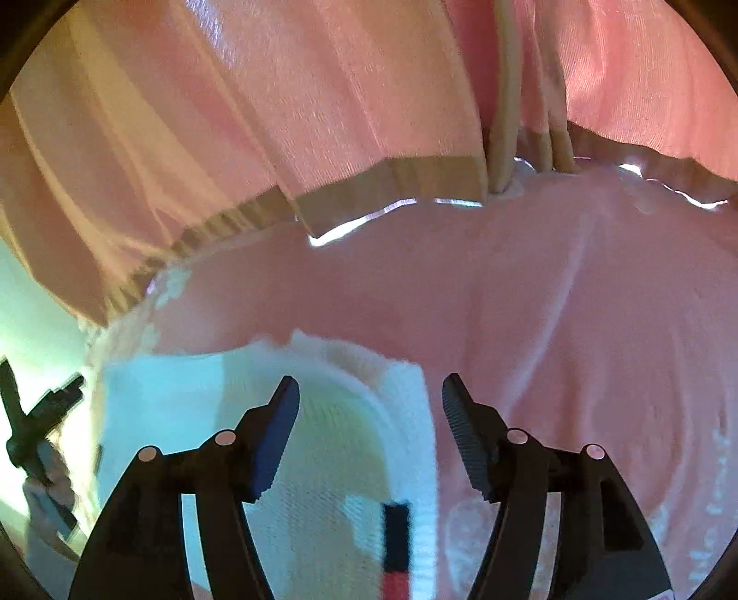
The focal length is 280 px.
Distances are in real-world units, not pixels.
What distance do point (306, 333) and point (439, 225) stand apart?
20.7 centimetres

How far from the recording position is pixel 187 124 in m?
0.269

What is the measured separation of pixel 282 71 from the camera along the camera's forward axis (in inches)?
8.35

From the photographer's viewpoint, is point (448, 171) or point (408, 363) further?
point (448, 171)

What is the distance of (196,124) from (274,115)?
0.138 meters

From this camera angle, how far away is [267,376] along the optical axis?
0.278 metres

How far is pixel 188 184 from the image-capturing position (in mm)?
345

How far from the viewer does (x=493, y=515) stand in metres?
0.151

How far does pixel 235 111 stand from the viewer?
24.2 cm

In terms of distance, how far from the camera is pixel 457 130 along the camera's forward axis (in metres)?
0.264

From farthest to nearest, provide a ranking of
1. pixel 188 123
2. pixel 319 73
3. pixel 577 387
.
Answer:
1. pixel 188 123
2. pixel 319 73
3. pixel 577 387

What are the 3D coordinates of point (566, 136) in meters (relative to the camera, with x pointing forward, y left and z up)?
(0.277, -0.273, 0.243)

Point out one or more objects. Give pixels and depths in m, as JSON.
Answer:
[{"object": "pink cloth", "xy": [576, 323], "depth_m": 0.215}]

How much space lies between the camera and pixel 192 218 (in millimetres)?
402

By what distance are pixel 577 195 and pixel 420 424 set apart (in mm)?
358

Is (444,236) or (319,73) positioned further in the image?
(444,236)

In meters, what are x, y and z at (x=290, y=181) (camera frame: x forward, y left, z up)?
(0.322, 0.104, 0.160)

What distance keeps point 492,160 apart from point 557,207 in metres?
0.105
